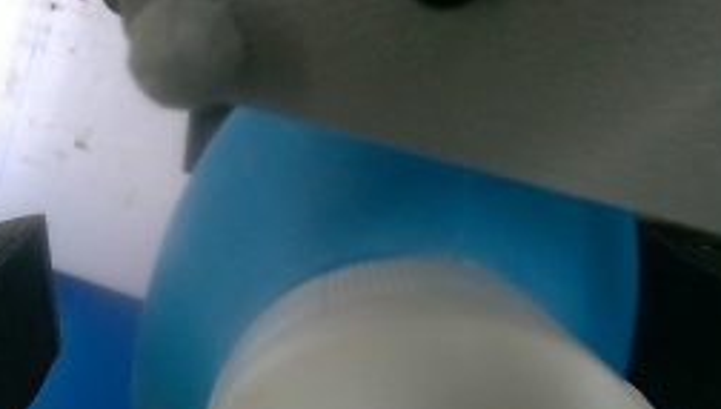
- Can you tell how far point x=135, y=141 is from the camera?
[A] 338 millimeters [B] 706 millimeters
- A
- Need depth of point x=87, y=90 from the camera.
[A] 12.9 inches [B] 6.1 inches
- A
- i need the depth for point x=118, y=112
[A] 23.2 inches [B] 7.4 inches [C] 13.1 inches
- C
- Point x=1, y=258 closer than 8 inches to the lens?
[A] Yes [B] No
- A
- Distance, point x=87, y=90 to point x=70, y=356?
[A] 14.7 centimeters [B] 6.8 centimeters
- A
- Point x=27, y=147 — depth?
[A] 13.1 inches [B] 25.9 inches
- A
